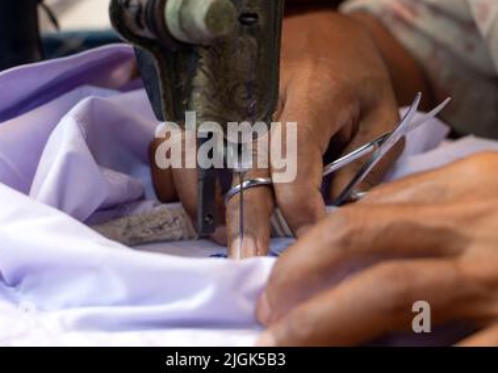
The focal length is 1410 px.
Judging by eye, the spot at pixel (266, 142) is 62 centimeters from the camera.
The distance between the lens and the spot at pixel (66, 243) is 55 centimeters.
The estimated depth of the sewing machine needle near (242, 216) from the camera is 60 centimeters.
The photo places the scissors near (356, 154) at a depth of 63 centimeters.
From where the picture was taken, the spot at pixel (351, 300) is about 51 centimeters away.
